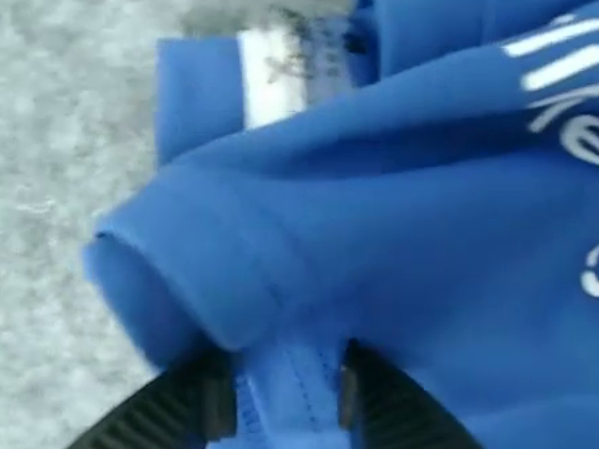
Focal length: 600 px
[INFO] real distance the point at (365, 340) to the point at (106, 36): 86 millimeters
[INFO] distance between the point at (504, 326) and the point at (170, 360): 72 millimeters
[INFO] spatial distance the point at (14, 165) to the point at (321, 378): 84 millimeters
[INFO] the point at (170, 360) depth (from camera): 125 millimeters
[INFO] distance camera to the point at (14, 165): 136 millimeters
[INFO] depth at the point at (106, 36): 131 millimeters
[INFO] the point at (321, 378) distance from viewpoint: 129 millimeters
